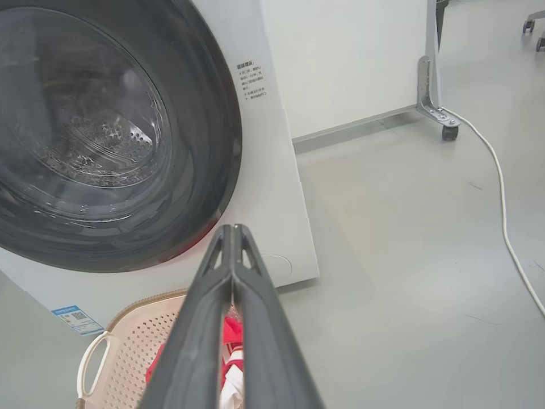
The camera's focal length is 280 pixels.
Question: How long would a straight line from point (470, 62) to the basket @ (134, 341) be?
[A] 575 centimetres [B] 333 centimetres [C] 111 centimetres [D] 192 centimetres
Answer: D

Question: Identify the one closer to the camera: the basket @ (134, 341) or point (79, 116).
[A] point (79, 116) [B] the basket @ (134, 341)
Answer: A

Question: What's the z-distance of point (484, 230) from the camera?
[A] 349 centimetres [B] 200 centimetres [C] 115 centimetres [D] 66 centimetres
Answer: D

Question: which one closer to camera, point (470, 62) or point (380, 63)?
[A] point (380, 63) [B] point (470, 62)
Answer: A

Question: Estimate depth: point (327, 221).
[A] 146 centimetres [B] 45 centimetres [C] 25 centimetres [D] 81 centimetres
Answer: D

